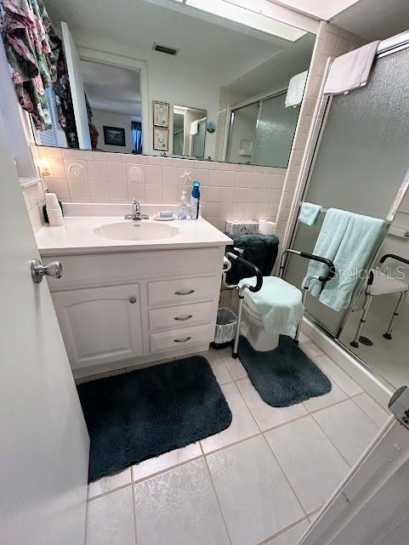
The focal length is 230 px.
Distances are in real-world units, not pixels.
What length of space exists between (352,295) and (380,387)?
21.2 inches

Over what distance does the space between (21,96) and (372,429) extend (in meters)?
2.22

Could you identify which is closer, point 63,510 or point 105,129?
point 63,510

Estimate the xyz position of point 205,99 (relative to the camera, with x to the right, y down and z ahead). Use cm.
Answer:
(1, -107, 139)

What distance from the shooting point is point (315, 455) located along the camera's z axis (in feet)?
3.43

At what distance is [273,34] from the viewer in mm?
1345

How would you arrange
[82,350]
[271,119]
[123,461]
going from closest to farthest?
1. [123,461]
2. [82,350]
3. [271,119]

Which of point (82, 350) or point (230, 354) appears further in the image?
point (230, 354)

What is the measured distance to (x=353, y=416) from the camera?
1.23 meters

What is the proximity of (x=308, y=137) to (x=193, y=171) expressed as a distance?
89 cm

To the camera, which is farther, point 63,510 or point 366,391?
point 366,391

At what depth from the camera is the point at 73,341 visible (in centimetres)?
111

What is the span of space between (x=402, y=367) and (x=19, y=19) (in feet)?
8.30

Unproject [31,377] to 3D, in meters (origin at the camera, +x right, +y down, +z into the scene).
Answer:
(-0.38, 0.23, 0.50)

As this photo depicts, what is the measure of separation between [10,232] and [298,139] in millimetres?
1814

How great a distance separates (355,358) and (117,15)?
2.34m

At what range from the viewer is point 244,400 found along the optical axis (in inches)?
49.7

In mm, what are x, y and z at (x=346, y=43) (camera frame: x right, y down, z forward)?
(906, -1460, 1438)

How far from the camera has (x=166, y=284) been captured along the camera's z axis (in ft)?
3.78

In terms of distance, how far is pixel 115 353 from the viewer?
1.23 m

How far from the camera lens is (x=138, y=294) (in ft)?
3.68

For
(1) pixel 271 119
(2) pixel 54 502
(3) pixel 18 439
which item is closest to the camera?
(3) pixel 18 439

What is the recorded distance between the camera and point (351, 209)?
57.9 inches
